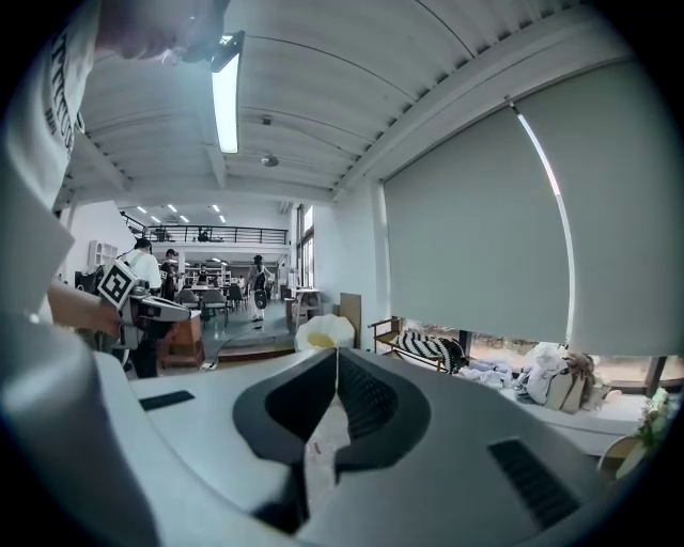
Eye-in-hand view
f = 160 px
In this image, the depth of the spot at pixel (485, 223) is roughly 0.98 m.
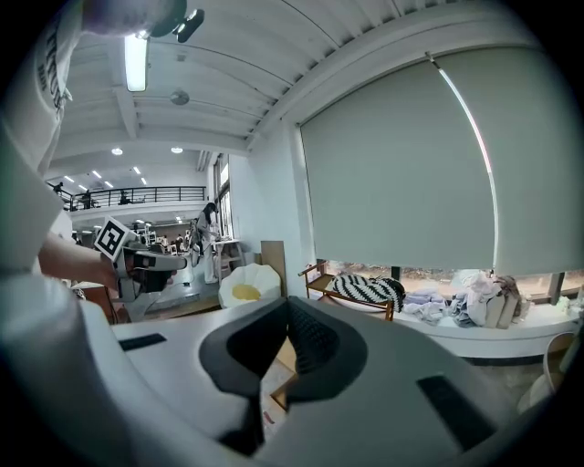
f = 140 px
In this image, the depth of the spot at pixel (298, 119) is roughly 1.56 m.
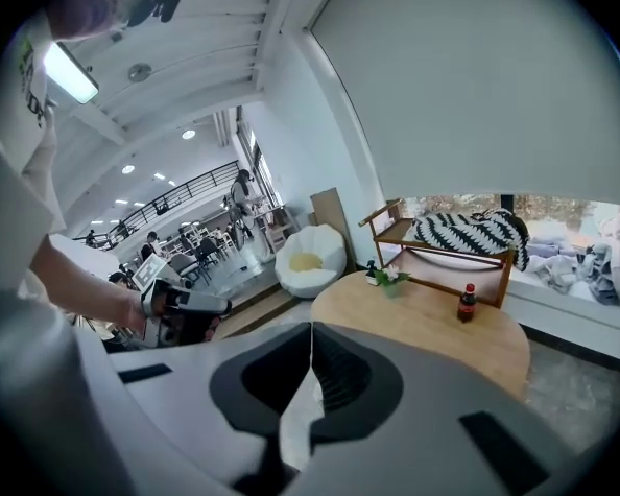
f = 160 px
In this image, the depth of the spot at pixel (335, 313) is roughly 0.77 m.
